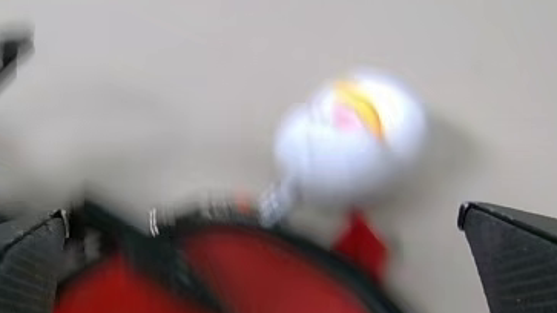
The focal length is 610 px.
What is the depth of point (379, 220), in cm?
25.9
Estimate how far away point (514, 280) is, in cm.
8.9
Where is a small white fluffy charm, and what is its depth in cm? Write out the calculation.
Pixel: (349, 144)
Edge pixels: (281, 169), (425, 112)
Apparent size = sqrt((425 - 281)^2 + (169 - 112)^2) = 155 px
Physical size: about 6.4 cm
Distance from the camera = focal length * physical size / apparent size = 610 * 6.4 / 155 = 25.2 cm
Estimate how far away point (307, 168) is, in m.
0.251
